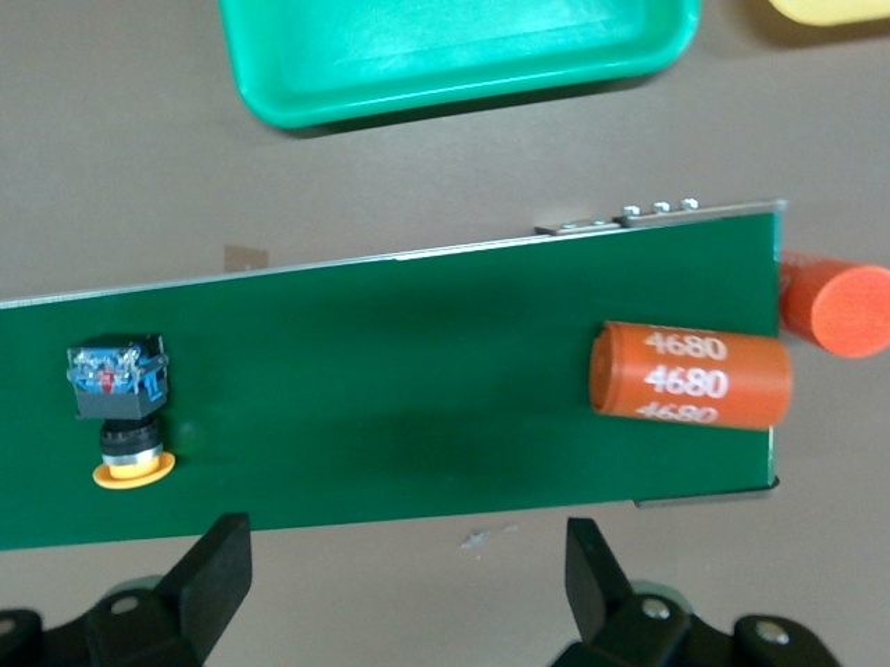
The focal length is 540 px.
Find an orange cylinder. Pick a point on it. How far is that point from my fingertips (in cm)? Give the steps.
Where the fingertips would meet: pixel (413, 531), depth ≈ 16.4 cm
Orange cylinder: pixel (662, 374), depth ≈ 25.2 cm
Ahead = object depth - fingertip depth = 25.2 - 16.4 = 8.8 cm
Right of the fingertips ≈ 11.1 cm
Down from the fingertips ≈ -4.2 cm
Straight-line distance = √(ahead² + right² + down²) = √(8.8² + 11.1² + (-4.2)²) = 14.8 cm
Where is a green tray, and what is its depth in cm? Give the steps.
Location: (313, 61)
Edge pixels: (232, 63), (668, 63)
Span in pixels = 668 - 232 = 436 px
True span ≈ 23.8 cm
Depth = focal length · true span / span in pixels = 540 · 23.8 / 436 = 29.5 cm
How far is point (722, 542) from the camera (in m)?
0.38
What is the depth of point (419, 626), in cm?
41.0
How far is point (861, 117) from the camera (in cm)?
30.7
